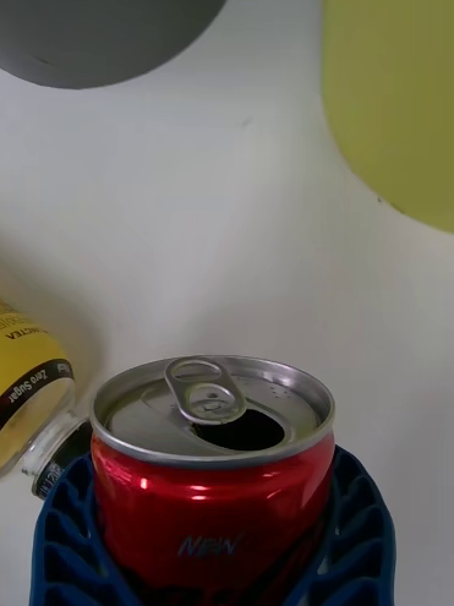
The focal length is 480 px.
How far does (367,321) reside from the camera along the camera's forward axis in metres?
0.209

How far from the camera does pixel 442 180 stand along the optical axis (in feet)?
0.562

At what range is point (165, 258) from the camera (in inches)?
8.73

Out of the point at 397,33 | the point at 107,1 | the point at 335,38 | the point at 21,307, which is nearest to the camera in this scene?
the point at 397,33

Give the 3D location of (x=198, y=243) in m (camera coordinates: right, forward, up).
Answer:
(-0.013, 0.222, 0.028)

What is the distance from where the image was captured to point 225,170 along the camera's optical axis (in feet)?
0.748

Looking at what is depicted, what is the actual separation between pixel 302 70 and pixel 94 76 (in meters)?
0.105

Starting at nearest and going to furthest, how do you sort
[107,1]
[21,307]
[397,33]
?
[397,33] → [107,1] → [21,307]

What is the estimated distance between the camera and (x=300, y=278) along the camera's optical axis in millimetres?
215

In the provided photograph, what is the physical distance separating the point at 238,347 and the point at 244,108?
0.117 m

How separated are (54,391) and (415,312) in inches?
5.90

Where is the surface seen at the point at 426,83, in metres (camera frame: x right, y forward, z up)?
(0.055, 0.131, 0.060)

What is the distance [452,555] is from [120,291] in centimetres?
17.3

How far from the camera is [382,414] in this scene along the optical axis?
201 millimetres

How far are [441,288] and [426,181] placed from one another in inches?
2.06

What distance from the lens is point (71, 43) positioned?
0.210 m

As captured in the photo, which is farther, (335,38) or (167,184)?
(167,184)

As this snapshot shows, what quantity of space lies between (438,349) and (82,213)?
0.567ft

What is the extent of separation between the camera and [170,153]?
9.15 inches

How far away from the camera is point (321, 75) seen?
22.4 cm

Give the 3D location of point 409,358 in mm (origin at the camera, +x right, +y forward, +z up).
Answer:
(77, 204, -23)

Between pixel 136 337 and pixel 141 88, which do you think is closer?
pixel 136 337

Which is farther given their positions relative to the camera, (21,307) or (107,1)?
(21,307)
